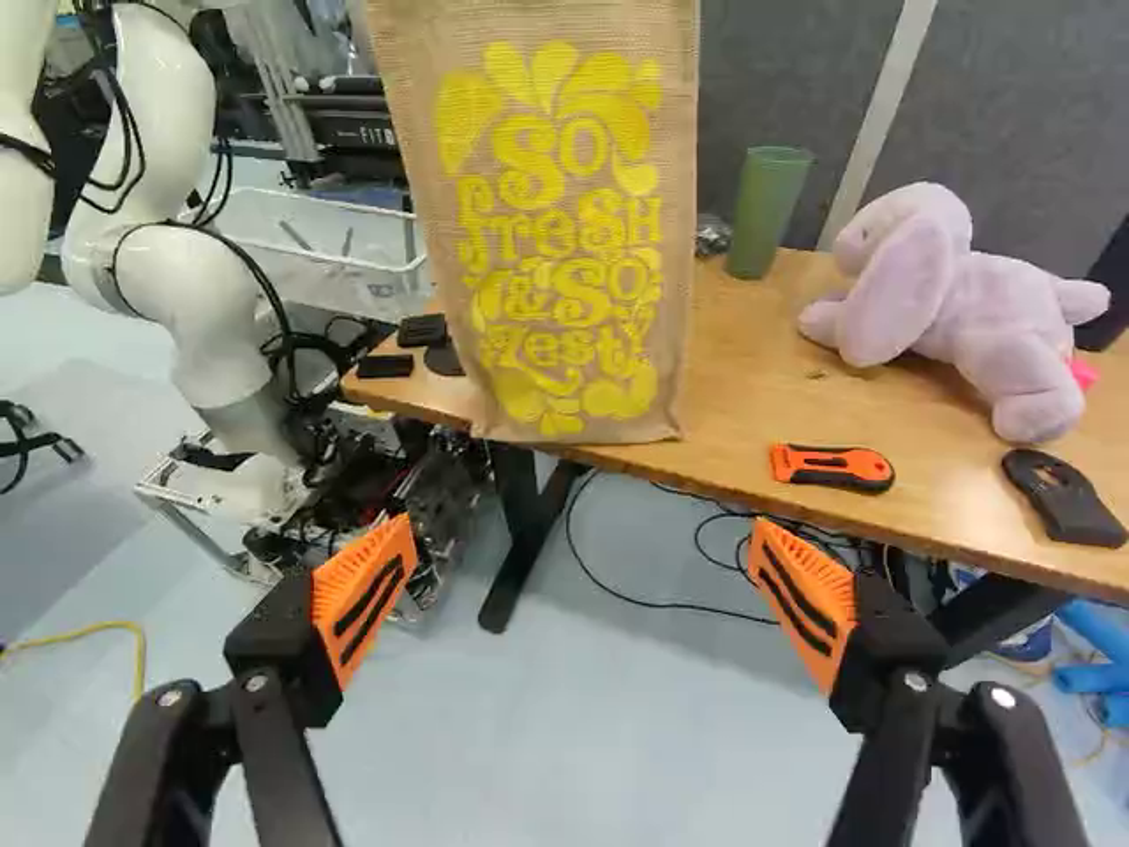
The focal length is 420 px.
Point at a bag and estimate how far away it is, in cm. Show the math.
Position in the image: (556, 265)
Edges: (422, 222), (695, 222)
Apparent size = 695 - 422 = 273 px
Physical size: about 21.2 cm
Distance = focal length * physical size / apparent size = 420 * 21.2 / 273 = 32.6 cm
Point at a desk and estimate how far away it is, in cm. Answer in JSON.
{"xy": [732, 406], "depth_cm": 47.5}
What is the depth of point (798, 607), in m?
0.141
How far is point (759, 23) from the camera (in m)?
0.658
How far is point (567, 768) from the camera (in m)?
0.809
